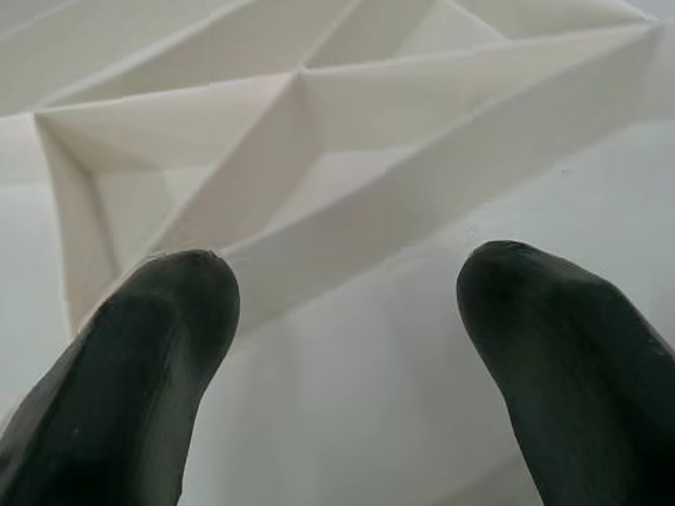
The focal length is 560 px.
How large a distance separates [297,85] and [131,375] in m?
0.121

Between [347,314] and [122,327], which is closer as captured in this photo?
[122,327]

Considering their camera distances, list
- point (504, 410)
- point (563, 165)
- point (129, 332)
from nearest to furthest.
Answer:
point (129, 332)
point (504, 410)
point (563, 165)

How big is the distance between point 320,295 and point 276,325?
0.046ft

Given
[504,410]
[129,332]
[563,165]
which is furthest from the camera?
[563,165]

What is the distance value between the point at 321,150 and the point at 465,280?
0.263ft

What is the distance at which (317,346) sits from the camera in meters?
0.133

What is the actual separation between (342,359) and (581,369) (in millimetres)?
67

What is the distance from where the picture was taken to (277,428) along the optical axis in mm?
119

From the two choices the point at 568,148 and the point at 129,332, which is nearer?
the point at 129,332

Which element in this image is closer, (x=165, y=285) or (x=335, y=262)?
(x=165, y=285)

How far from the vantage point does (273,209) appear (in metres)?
0.157

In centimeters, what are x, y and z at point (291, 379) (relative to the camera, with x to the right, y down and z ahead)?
(-1.1, 2.9, 12.8)

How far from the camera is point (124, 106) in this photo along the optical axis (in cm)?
16.4

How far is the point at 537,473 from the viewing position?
3.25 inches

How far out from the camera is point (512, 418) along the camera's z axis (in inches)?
3.55

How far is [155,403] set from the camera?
0.062 metres

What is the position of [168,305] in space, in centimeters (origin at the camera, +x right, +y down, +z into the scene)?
(-2.2, 0.7, 7.3)

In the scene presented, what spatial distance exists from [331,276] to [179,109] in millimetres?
72

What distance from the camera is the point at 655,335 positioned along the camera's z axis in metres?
0.069

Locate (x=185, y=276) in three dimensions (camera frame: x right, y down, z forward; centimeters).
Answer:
(-2.3, 0.4, 8.4)

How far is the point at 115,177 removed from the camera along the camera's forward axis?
0.576 feet
